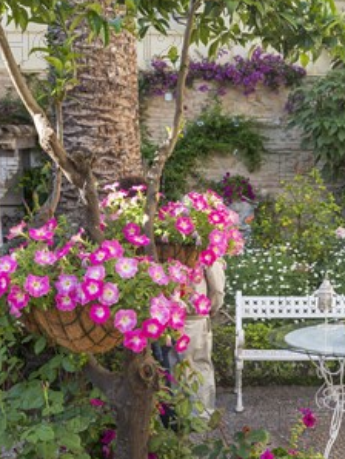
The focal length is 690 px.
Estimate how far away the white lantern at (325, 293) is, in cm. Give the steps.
Endpoints: (324, 278), (330, 312)
True size ≈ 24.9 cm
Size in the image = √((330 - 324)² + (312 - 278)²) = 35 px
Distance from the camera = focal length · true size / size in the image = 690 · 24.9 / 35 = 490.9 cm
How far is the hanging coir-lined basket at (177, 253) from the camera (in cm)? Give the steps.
Endpoints: (156, 251), (198, 257)
True size ≈ 17.5 cm
Size in the image = √((198 - 156)² + (257 - 251)²) = 42 px
Distance from the camera = focal length · true size / size in the image = 690 · 17.5 / 42 = 287.5 cm
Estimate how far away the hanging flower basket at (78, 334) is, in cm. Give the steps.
Endpoints: (32, 307), (116, 347)
True size ≈ 29.4 cm
Size in the image = √((116 - 32)² + (347 - 307)²) = 93 px
Distance from the camera = focal length · true size / size in the image = 690 · 29.4 / 93 = 218.1 cm
